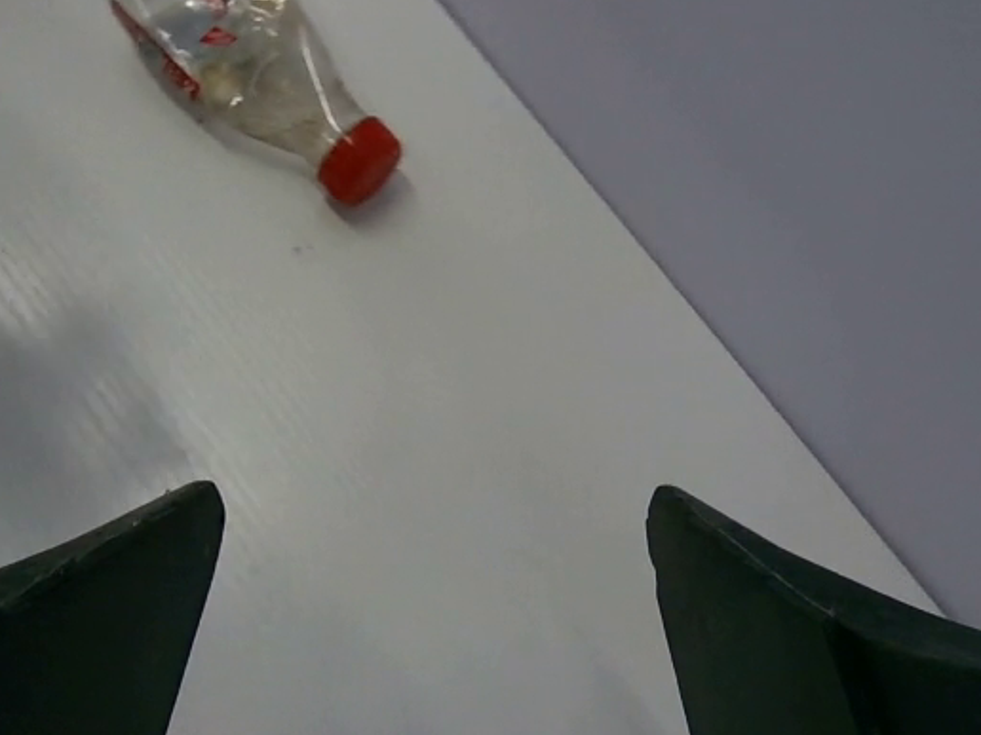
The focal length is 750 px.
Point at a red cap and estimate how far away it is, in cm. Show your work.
Location: (364, 156)
Edge pixels: (329, 194), (391, 132)
Apparent size = sqrt((391 - 329)^2 + (194 - 132)^2) = 88 px
Real size: about 3.9 cm
Distance from the camera = focal length * real size / apparent size = 750 * 3.9 / 88 = 33.2 cm
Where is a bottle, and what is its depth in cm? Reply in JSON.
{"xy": [221, 33], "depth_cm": 32.6}
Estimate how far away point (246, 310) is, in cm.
33.9
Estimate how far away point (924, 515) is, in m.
0.34
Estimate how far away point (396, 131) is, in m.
0.38
